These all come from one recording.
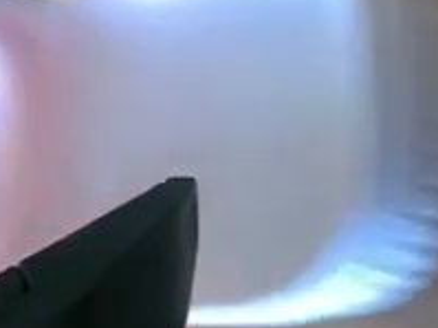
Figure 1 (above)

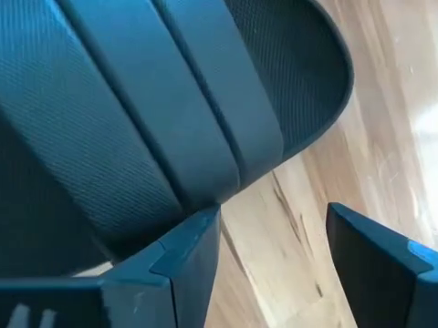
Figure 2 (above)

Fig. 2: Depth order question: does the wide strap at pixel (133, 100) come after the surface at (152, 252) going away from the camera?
Yes

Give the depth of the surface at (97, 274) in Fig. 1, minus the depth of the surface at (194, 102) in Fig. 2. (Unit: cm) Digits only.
-2.9

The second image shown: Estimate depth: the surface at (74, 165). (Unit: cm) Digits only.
9.1

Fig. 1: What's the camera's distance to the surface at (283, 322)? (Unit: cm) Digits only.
16.4

